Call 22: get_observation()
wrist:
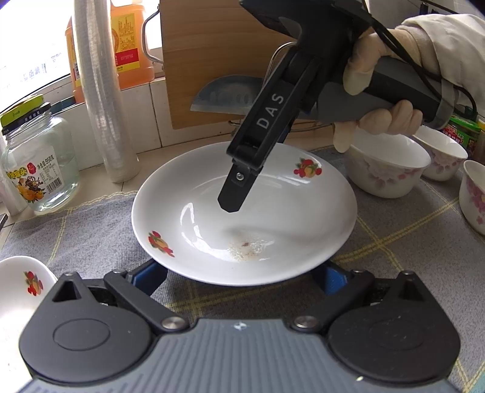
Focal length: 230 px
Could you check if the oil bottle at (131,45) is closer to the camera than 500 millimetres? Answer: yes
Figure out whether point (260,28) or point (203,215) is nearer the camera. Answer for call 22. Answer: point (203,215)
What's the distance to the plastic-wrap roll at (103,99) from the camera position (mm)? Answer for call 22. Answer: 205
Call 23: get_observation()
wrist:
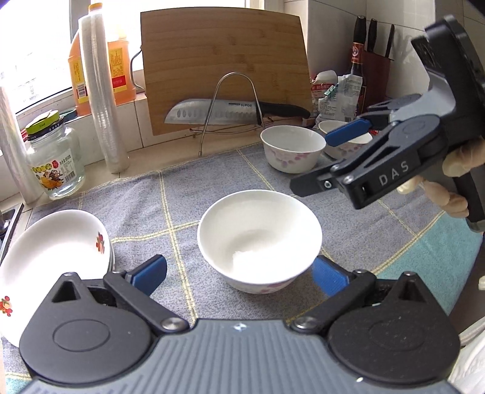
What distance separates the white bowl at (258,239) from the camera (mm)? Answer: 252
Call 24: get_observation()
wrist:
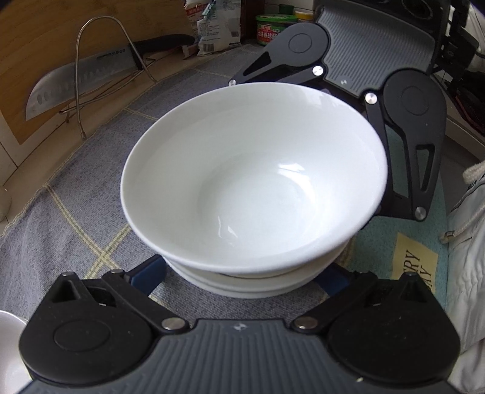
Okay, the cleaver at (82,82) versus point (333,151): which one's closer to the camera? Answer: point (333,151)
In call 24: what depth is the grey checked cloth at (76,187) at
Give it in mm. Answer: 192
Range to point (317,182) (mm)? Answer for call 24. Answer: 116
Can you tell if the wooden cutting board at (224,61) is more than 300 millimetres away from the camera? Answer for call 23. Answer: yes
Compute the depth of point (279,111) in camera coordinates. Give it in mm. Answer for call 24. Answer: 123
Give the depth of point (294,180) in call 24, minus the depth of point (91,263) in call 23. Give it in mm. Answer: -92
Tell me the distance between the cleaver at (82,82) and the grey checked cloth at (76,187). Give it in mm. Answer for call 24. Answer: 146
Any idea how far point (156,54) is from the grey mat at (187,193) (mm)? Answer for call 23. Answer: 260
